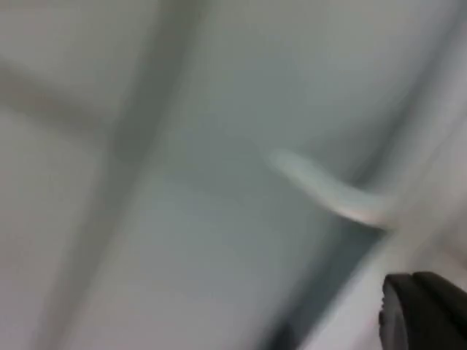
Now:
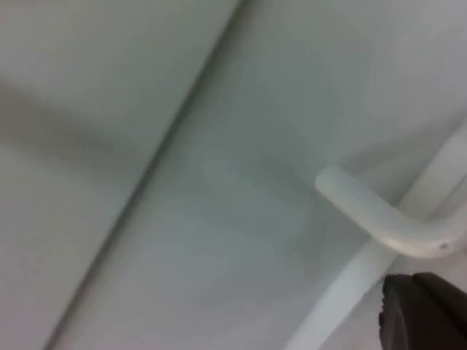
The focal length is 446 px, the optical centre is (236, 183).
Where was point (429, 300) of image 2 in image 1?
on the gripper
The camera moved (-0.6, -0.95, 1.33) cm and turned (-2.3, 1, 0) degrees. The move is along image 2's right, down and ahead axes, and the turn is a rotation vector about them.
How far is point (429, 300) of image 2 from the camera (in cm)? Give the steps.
Match in image 1: it moves with the camera, so can't triangulate
Estimated depth ≈ 10.0 cm
